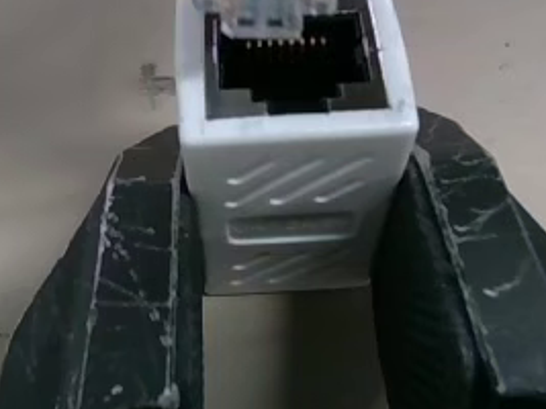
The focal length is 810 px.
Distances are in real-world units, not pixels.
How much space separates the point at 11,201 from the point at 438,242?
0.055m

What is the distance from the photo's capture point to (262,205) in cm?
8.1

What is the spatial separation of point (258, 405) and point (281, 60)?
3.8cm

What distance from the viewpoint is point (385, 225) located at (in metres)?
0.085

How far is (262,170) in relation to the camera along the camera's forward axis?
77 millimetres

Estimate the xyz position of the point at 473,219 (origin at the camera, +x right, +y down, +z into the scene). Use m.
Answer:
(0.017, 0.001, 0.073)

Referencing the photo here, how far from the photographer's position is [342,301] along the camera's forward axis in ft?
0.317

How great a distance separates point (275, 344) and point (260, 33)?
0.037 m

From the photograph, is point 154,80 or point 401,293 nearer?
point 401,293

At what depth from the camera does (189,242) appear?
7.4cm

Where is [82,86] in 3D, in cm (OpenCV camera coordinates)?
(-2.6, -1.6, 10.7)

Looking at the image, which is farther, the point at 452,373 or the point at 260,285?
the point at 260,285

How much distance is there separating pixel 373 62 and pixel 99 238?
0.030 m

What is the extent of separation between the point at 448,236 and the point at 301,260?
0.074 feet

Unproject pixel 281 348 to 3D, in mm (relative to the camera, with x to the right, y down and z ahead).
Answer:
(1, 16, 93)

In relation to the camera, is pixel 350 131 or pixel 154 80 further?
pixel 154 80

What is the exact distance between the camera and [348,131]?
0.240 feet

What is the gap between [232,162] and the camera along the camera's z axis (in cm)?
7.5

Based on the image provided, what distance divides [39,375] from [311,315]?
1.54 inches

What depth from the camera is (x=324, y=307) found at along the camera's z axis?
9.6 centimetres

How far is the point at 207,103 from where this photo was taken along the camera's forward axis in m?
0.075
